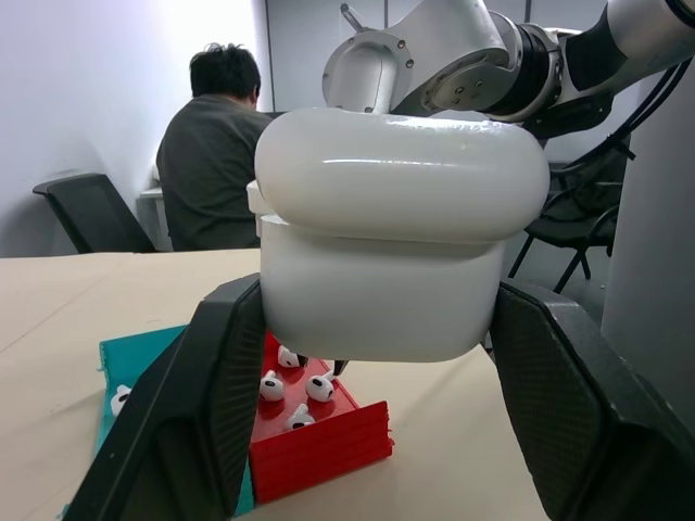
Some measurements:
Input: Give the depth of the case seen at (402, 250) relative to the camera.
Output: approximately 81 millimetres
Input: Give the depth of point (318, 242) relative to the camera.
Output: approximately 81 millimetres
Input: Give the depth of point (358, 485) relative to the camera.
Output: approximately 231 millimetres
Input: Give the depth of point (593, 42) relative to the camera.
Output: approximately 277 millimetres
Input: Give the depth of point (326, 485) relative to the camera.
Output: approximately 230 millimetres
